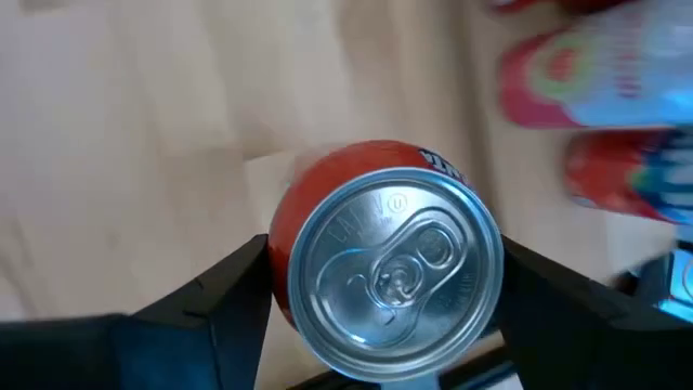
- what is distance of the red can to the camera
[millimeters]
- Somewhere near 83 mm.
- how wide the red can is, in millimeters?
- Looks like 52 mm.
